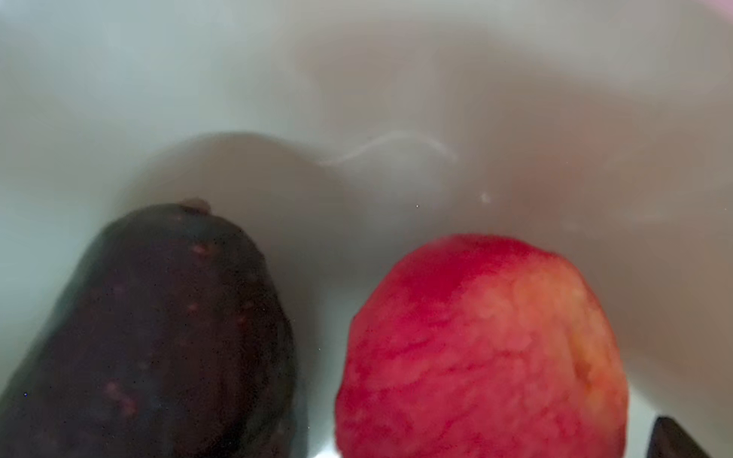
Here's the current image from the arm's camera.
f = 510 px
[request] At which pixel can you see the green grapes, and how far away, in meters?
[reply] No green grapes in view, so I can't say.
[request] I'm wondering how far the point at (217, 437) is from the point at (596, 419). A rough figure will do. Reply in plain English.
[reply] The point at (596, 419) and the point at (217, 437) sit about 0.06 m from each other.
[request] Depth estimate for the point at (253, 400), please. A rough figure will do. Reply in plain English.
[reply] The point at (253, 400) lies at roughly 0.10 m from the camera.
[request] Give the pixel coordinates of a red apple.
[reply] (481, 396)
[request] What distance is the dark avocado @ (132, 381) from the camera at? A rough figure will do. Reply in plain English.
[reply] Judging by eye, the dark avocado @ (132, 381) is 0.10 m from the camera.
